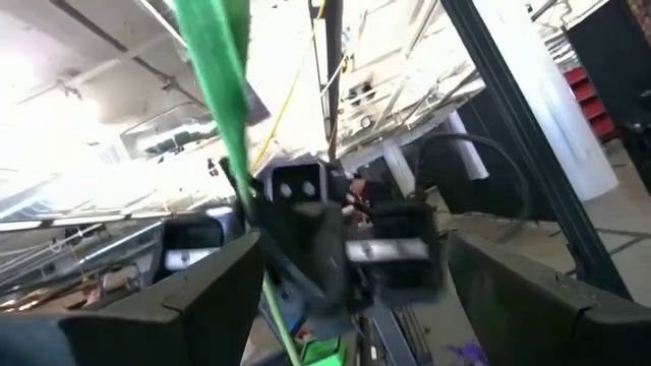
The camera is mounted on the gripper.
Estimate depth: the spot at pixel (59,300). about 4.44 m
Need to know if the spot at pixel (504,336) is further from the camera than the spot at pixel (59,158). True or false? false
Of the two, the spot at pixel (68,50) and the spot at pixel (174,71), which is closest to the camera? the spot at pixel (68,50)
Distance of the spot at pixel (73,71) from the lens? about 2.53 m
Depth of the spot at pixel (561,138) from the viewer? about 3.62 m
